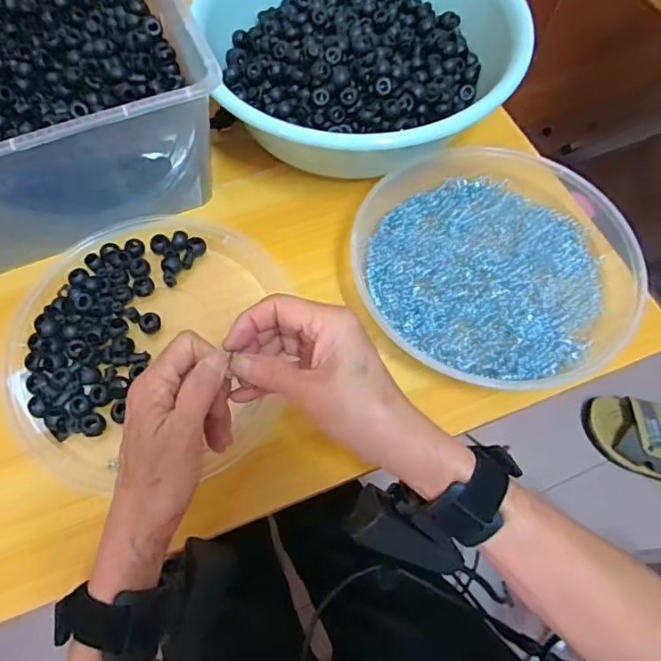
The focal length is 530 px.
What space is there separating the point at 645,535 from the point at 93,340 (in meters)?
0.883

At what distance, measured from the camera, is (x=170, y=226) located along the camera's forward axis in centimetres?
46.8

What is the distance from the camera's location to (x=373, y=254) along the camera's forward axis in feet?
1.510

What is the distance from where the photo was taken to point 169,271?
441mm

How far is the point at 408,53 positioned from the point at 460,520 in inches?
17.05

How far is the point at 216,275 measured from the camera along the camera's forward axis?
461 mm

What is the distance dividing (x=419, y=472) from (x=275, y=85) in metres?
0.380

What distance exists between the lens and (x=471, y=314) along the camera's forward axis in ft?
1.446

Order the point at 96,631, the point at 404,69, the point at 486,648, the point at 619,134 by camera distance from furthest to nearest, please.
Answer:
1. the point at 619,134
2. the point at 404,69
3. the point at 486,648
4. the point at 96,631

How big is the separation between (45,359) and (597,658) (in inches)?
16.13

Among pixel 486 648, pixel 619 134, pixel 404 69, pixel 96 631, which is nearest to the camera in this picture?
pixel 96 631

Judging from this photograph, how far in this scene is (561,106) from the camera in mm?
1115

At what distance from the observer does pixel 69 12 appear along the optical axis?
1.610 feet

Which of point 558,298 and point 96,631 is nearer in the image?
point 96,631

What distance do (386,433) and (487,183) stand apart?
30.5 cm

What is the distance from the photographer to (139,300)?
440 mm

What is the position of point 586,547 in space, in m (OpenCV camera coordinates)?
(0.135, 0.115, 0.292)

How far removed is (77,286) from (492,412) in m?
0.351

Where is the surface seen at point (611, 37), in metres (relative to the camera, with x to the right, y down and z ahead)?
(0.490, -0.515, 0.946)

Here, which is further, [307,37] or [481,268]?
[307,37]

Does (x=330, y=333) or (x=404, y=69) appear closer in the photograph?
(x=330, y=333)

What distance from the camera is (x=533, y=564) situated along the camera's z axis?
29.8 cm

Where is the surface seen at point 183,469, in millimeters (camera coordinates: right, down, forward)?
(-79, 74, 281)
